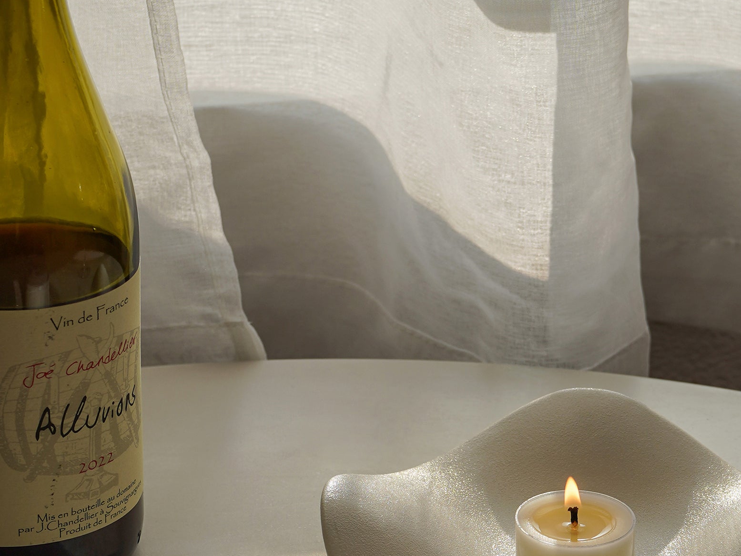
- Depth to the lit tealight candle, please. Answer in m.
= 0.515
